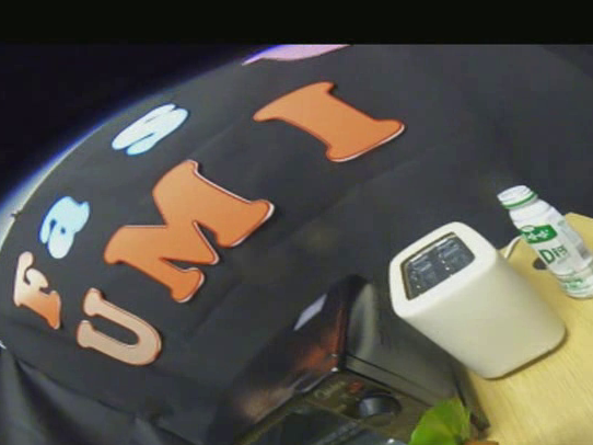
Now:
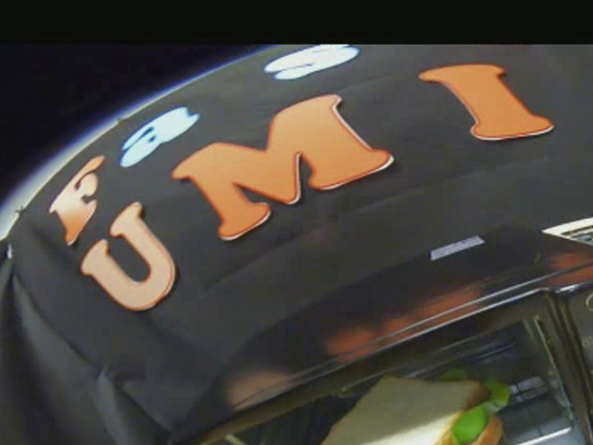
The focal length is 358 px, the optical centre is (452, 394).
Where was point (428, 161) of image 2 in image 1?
[305, 196]
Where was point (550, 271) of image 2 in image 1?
[306, 372]
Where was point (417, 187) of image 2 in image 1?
[310, 220]
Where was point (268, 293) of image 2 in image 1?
[235, 332]
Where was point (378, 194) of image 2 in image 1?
[280, 234]
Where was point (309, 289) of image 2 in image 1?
[264, 322]
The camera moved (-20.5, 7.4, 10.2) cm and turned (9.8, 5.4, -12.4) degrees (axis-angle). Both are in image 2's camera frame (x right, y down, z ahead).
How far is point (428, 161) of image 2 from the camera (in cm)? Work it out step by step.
Match in image 1: (305, 196)
Lens distortion: too large to triangulate
Estimated depth: about 52.5 cm
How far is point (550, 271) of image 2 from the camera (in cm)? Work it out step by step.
Match in image 1: (306, 372)
Lens distortion: too large to triangulate
Estimated depth: about 18.6 cm
